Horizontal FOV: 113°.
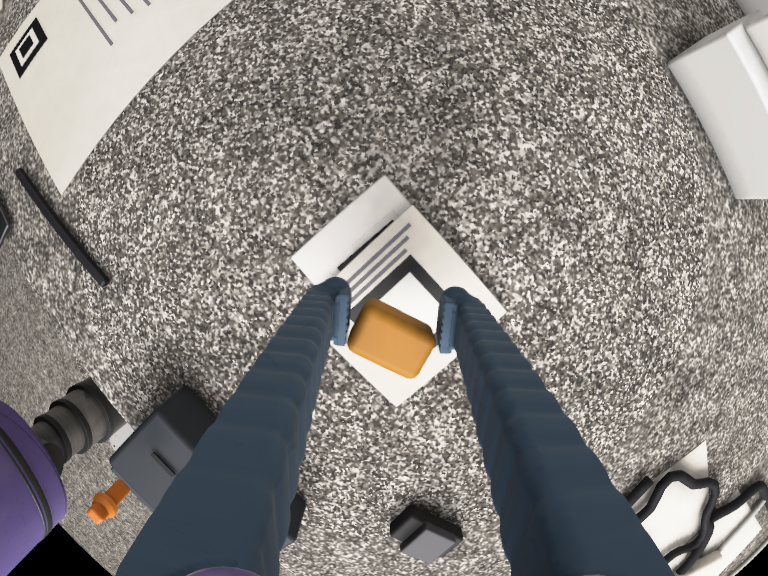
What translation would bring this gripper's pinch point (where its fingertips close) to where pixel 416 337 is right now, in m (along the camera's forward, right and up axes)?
(-0.025, 0.015, -0.015)

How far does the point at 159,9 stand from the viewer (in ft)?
1.141

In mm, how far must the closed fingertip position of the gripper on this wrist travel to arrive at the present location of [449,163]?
178

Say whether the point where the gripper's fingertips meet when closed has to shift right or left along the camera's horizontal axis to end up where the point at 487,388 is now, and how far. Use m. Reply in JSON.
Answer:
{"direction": "right", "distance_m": 0.032}

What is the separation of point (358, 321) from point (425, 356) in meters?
0.055

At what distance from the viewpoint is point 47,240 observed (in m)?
0.402

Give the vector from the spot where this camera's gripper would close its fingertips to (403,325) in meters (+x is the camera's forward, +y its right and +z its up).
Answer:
(-0.025, 0.006, -0.007)

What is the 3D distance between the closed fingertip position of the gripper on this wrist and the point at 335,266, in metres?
0.117

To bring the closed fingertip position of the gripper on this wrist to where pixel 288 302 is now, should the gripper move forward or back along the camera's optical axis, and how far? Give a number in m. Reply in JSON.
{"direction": "forward", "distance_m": 0.106}

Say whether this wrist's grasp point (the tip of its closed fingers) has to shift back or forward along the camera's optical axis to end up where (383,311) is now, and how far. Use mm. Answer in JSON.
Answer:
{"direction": "back", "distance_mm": 24}

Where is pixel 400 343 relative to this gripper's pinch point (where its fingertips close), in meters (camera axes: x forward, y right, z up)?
(-0.025, 0.004, -0.020)

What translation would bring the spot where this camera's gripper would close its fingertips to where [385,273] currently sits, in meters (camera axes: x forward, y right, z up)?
(0.087, -0.007, 0.035)

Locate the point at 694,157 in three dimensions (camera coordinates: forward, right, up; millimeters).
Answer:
(369, 398, 167)

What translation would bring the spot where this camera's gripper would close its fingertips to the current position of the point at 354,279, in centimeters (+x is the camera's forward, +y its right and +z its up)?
(8.8, -3.8, 2.9)

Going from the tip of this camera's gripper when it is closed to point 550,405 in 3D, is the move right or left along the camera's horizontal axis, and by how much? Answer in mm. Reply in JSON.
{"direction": "right", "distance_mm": 47}

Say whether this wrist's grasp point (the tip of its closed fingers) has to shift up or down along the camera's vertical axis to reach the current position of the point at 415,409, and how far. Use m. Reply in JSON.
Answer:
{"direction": "down", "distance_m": 0.117}

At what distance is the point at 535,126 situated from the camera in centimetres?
37.2

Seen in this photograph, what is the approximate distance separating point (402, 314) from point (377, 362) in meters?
0.041

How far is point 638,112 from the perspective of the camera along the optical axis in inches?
14.32

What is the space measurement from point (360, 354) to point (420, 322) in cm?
5.4
